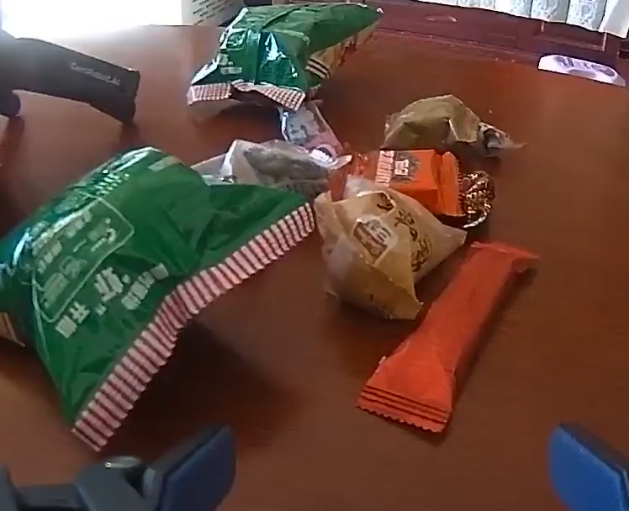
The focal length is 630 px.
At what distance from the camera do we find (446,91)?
1.629 feet

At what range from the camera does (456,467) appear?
0.671 feet

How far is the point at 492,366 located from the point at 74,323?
0.527 ft

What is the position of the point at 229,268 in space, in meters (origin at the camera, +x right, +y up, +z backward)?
(-0.030, -0.004, -0.221)

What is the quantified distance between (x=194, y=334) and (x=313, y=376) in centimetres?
5.6

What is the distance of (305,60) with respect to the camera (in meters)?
0.423

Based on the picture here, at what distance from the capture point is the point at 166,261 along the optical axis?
0.686 feet

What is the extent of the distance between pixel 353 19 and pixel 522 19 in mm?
1614

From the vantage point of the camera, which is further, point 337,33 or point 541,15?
point 541,15

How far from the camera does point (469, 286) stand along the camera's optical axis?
268 millimetres

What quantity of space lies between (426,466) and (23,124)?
1.353 ft

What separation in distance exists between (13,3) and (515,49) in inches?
76.16

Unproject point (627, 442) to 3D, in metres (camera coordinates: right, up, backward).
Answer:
(0.117, -0.071, -0.207)

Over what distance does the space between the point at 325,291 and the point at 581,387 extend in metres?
0.120

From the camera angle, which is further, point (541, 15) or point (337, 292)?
point (541, 15)

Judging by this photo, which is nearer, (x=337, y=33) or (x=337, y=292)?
(x=337, y=292)

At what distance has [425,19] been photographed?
1.946 metres

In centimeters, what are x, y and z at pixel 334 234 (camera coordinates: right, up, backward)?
(0.8, 0.9, -26.2)

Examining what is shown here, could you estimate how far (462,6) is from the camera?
73.95 inches

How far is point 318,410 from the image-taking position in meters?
0.228

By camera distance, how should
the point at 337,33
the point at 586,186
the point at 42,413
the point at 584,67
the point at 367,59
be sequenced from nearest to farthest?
the point at 42,413 → the point at 586,186 → the point at 337,33 → the point at 367,59 → the point at 584,67

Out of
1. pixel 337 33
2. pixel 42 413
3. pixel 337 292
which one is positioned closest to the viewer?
pixel 42 413

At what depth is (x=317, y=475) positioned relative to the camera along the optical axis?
0.204 meters
